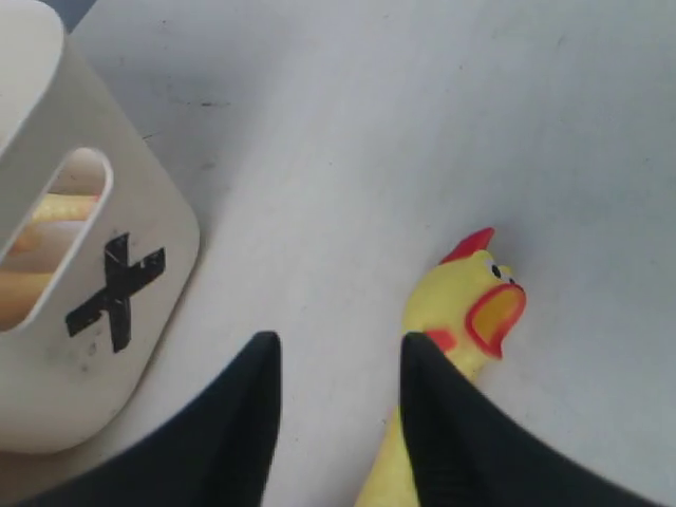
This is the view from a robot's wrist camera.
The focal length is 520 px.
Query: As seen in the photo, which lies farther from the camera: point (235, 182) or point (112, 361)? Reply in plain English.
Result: Point (235, 182) is further away.
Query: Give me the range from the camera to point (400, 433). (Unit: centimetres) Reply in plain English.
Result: Somewhere near 20.9 centimeters.
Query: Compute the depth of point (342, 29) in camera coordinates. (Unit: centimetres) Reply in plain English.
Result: It's 39.3 centimeters away.
